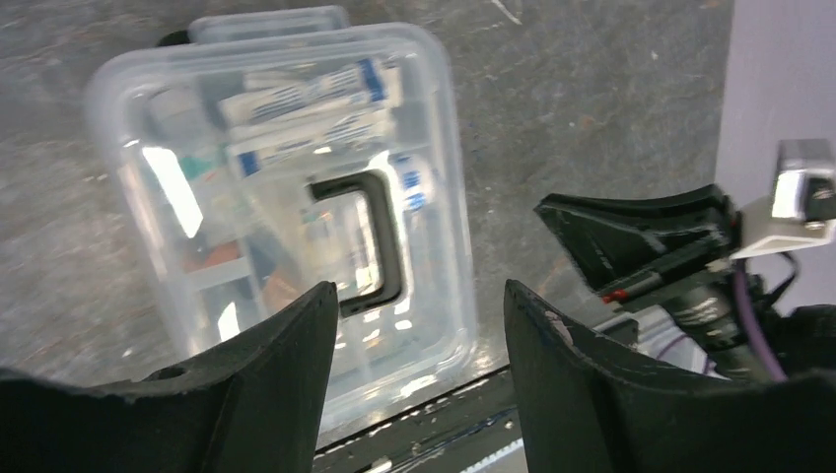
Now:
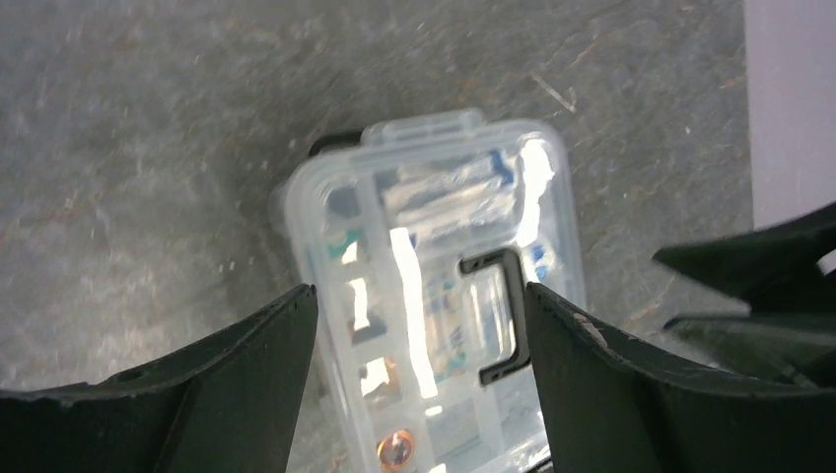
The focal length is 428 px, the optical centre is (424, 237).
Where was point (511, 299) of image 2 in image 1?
[378, 230]
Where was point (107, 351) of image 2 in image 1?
out of view
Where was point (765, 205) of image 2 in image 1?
[732, 144]
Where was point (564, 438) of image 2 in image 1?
on the gripper
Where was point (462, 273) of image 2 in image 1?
[315, 198]
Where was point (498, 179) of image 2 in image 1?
[365, 94]
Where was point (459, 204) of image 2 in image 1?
[313, 120]
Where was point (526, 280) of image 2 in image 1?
[394, 210]
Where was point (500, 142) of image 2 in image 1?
[370, 49]
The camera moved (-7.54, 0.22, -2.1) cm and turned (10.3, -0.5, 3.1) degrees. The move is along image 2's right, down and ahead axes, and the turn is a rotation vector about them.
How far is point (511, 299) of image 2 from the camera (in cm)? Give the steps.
In image 1: (378, 230)
Lens distortion: small
Without the rotation = (378, 230) rotated by (-10.3, 0.5, -3.1) degrees = (383, 310)
Shift in x = 383 − 511 = -128 px
Pixels from centre = 383 − 424 = -41 px
Depth = (focal length × move right − pixels from centre × move ahead) ÷ shift = (428 × (-7.54) − (-41) × (-2.1)) ÷ (-128) = (-3227.12 − 86.1) ÷ (-128) = -3313.22 ÷ (-128) = 25.9 cm
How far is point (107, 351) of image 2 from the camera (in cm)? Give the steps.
In image 1: out of view, so can't triangulate
Depth ≈ 27.8 cm
